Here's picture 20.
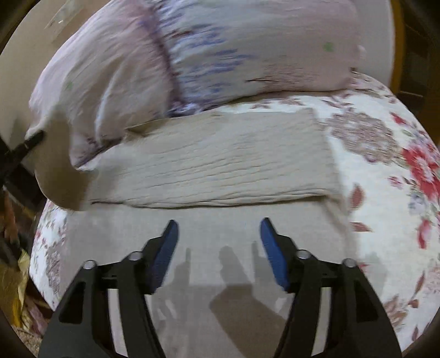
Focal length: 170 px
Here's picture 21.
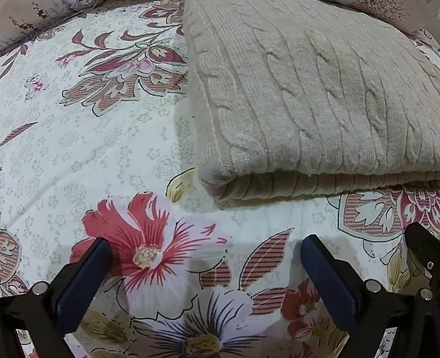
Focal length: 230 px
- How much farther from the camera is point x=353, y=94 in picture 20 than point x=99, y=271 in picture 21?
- 13.8 cm
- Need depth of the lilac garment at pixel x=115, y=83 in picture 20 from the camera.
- 23.2 cm
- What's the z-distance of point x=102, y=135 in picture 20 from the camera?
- 29.9 cm
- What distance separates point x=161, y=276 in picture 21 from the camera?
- 9.4 cm
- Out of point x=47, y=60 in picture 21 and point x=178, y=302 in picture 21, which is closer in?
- point x=178, y=302 in picture 21
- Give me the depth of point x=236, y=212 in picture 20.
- 15.4 cm
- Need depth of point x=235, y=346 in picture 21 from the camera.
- 8.3 cm
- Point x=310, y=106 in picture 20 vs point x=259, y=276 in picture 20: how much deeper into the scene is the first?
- 11.0 cm
